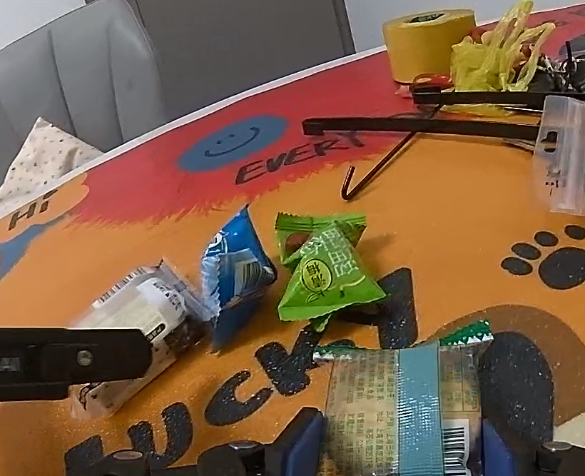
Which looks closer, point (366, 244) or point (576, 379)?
point (576, 379)

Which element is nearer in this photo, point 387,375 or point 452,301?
point 387,375

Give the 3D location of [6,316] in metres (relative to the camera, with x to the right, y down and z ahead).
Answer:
(-0.203, 0.048, 0.335)

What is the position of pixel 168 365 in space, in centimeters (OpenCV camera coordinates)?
(-5.8, 5.6, 23.4)

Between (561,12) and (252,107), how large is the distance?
1.291 feet

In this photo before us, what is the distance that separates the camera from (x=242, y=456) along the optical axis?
0.10 m

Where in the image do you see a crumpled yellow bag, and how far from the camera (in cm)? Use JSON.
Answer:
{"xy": [496, 56], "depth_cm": 34.1}

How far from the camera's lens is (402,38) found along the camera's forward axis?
0.42 m

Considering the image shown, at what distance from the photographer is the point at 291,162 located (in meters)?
0.37

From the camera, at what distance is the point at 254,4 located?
183.3 cm

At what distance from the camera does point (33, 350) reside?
0.15 metres

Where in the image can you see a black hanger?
(461,127)

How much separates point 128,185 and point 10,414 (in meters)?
0.23

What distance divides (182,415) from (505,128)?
0.784 feet

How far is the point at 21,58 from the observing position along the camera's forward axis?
99.6cm

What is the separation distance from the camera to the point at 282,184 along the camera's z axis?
1.143 feet

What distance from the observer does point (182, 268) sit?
30.3 cm

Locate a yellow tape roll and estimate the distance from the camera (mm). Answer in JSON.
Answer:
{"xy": [429, 41], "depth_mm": 407}

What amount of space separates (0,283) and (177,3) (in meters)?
1.64

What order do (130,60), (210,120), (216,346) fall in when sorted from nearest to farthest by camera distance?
(216,346), (210,120), (130,60)
